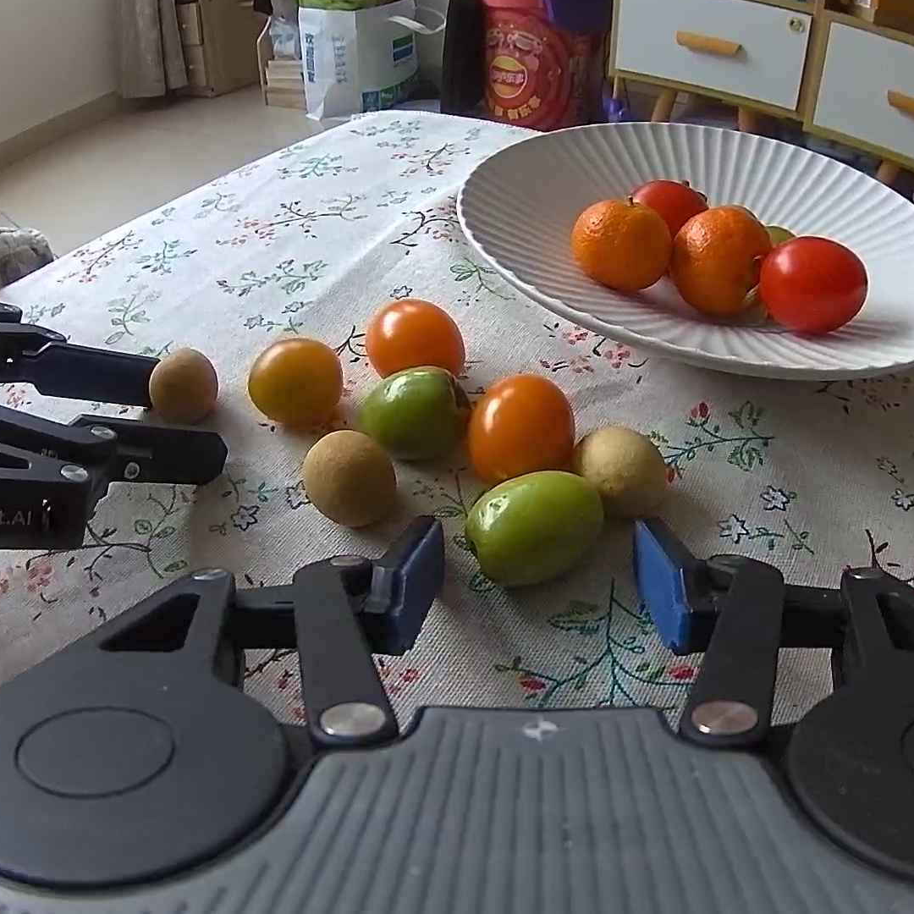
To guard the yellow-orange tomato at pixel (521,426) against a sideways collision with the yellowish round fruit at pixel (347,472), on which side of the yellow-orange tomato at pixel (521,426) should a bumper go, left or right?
left

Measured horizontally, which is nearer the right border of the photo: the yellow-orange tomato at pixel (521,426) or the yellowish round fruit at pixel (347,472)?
the yellow-orange tomato

